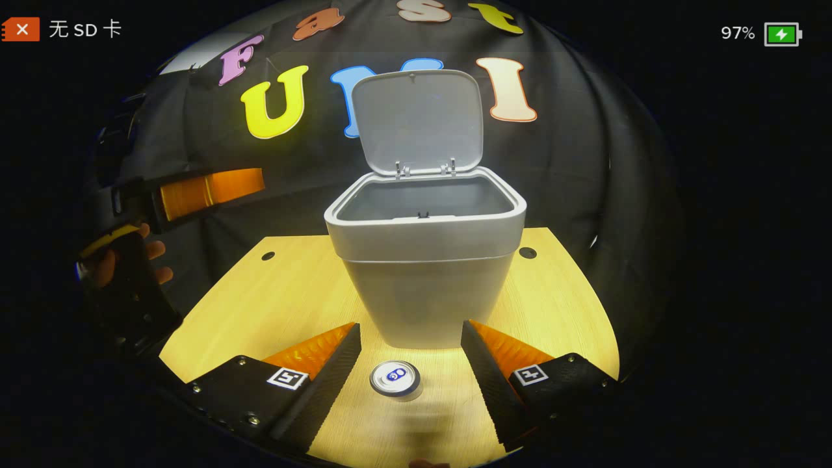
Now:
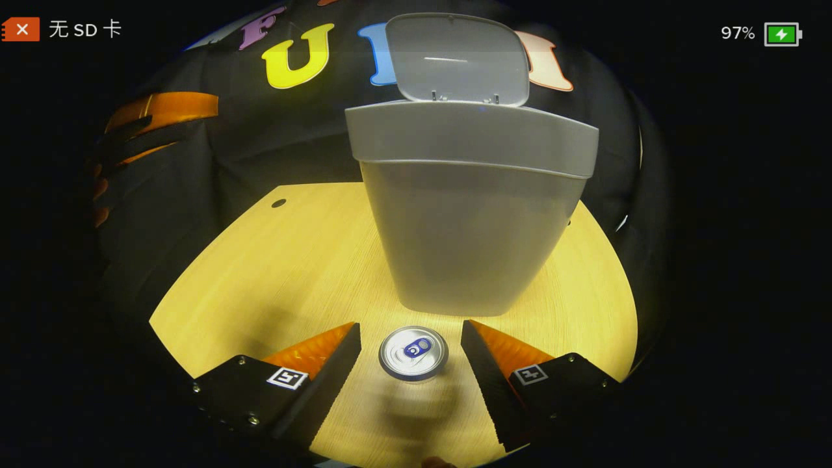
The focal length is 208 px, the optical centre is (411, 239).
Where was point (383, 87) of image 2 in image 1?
[355, 139]
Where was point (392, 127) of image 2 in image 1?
[362, 239]
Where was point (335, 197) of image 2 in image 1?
[320, 248]
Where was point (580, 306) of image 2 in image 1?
[545, 330]
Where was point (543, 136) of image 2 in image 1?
[469, 236]
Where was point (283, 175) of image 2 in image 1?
[270, 222]
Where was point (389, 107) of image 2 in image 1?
[357, 226]
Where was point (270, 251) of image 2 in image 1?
[268, 301]
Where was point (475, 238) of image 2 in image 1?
[431, 300]
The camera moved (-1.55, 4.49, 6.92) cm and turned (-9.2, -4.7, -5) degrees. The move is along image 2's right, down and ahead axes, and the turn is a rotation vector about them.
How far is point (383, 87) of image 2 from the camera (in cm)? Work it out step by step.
Same point in image 1: (355, 139)
Lens distortion: too large to triangulate
Depth ≈ 41.5 cm
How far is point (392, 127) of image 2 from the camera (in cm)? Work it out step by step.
Same point in image 1: (362, 239)
Lens distortion: too large to triangulate
Depth ≈ 10.8 cm
